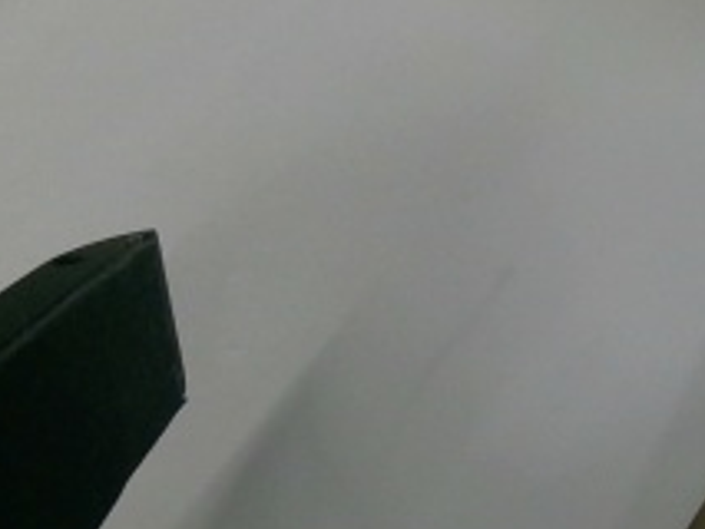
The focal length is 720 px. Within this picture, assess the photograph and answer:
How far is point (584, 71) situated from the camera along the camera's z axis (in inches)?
5.35

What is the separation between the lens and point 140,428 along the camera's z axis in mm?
87

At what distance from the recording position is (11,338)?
0.228ft

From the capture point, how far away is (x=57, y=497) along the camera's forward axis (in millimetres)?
73

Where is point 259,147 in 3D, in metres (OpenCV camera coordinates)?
(-0.017, -0.023, 0.146)

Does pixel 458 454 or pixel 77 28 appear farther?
pixel 77 28

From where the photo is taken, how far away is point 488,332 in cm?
11.7

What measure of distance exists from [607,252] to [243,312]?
0.06 m

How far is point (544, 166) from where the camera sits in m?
0.13

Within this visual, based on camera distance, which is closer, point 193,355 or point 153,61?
point 193,355

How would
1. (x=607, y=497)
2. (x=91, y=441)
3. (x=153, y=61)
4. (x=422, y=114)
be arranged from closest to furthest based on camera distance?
(x=91, y=441) < (x=607, y=497) < (x=422, y=114) < (x=153, y=61)

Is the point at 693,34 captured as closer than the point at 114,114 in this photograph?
Yes

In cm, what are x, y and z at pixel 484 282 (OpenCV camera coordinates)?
(2.3, 0.3, 12.1)

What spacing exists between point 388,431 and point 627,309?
0.04 metres

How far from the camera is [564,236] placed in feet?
0.40

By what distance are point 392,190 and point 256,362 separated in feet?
0.13

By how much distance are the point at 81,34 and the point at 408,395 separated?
0.12m

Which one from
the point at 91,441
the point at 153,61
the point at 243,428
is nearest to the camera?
the point at 91,441

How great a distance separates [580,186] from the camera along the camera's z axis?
125mm

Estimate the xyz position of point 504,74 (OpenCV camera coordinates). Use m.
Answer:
(0.030, -0.038, 0.140)

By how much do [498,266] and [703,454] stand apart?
4.5 centimetres

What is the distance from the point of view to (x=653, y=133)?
0.413 feet

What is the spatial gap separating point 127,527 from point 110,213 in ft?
0.20
